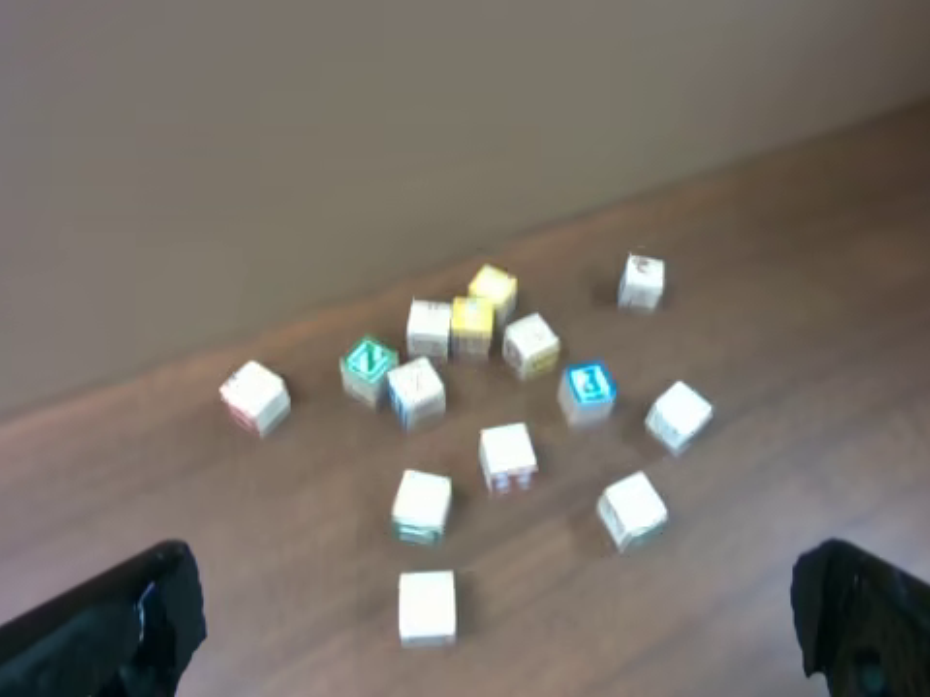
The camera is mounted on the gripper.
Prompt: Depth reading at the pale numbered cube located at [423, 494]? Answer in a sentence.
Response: Measured from the camera, the pale numbered cube located at [423, 494] is 383 mm away.

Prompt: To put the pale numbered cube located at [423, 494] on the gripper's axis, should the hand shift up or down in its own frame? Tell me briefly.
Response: Move the gripper down.

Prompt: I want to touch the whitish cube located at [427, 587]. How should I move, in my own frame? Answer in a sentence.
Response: Your fingertips get to the whitish cube located at [427, 587] if you move the hand 45 mm to the left, 201 mm down and 186 mm forward.

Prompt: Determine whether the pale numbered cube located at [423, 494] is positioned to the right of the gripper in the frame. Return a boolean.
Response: false

